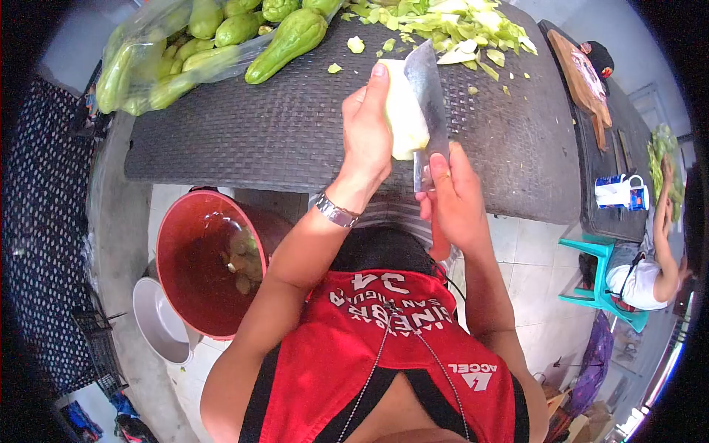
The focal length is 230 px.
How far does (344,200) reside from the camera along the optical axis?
10.50 inches

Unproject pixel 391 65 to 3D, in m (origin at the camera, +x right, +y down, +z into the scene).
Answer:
(0.042, -0.168, 0.204)

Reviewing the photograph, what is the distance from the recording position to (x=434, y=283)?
1.444 ft

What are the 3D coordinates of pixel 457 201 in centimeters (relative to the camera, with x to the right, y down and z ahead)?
(11.4, -2.1, 23.0)

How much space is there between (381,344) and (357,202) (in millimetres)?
164

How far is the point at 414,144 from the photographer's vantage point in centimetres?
24.3

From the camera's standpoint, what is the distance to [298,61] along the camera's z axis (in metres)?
0.36

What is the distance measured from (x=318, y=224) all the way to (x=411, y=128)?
0.16m

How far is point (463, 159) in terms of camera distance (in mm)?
238

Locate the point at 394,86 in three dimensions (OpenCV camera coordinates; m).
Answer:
(0.045, -0.145, 0.215)

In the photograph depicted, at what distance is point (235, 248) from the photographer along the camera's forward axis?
80.5 centimetres

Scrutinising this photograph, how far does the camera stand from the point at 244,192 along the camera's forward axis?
3.405 feet

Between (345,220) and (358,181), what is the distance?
0.188 feet

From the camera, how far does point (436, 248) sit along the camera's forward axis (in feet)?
1.02

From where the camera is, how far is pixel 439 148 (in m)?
0.24

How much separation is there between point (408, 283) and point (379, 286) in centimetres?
7.1
